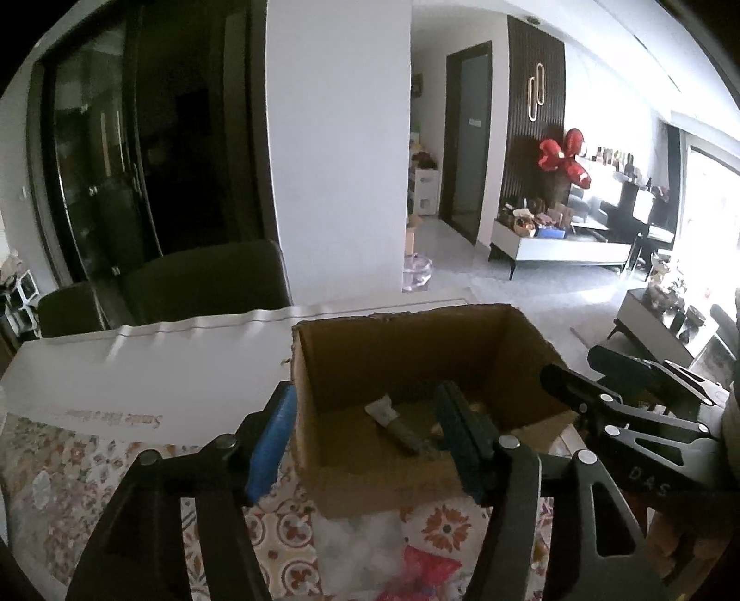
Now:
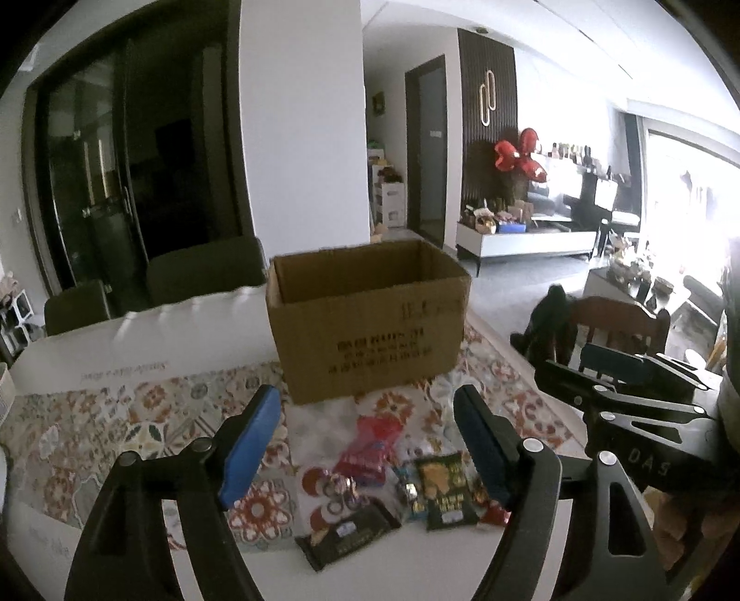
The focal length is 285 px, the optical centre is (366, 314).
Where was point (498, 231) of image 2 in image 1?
[537, 235]
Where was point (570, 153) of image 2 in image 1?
[613, 159]
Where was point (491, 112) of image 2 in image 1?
[539, 107]
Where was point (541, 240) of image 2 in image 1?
[577, 248]
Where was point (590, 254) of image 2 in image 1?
[622, 267]
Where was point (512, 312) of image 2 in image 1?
[542, 323]
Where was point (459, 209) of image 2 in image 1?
[497, 205]
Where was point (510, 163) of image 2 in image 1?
[554, 164]
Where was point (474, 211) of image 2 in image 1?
[514, 211]
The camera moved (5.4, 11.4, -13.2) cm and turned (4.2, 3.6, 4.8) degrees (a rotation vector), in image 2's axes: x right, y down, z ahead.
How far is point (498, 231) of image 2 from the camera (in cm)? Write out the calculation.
In image 1: (537, 235)
Lens distortion: too large to triangulate
Depth by eye: about 210.8 cm
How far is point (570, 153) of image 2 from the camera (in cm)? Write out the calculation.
In image 1: (613, 159)
Lens distortion: too large to triangulate
Depth by eye: about 219.1 cm
